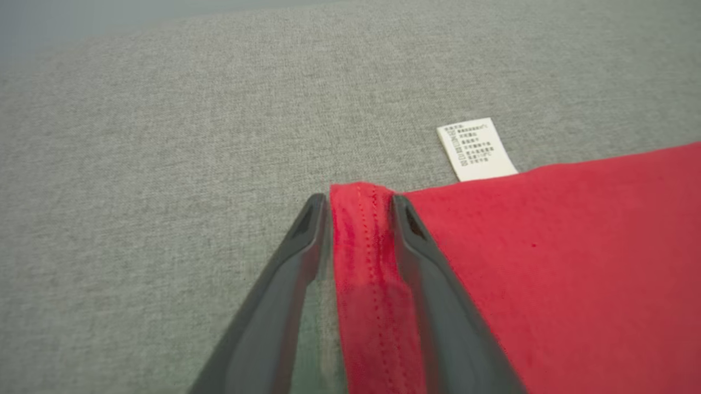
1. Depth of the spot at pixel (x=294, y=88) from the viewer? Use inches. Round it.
The depth is 5 inches.
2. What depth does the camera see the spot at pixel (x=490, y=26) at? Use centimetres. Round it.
Maybe 16 centimetres.
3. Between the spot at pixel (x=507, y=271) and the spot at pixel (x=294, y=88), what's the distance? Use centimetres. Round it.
I'd say 12 centimetres.
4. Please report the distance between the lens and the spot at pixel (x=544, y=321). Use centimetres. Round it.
The camera is 9 centimetres from the spot at pixel (x=544, y=321).
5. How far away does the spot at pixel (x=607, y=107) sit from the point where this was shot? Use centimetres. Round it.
13 centimetres, roughly.
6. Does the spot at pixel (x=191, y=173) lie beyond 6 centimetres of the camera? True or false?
True.
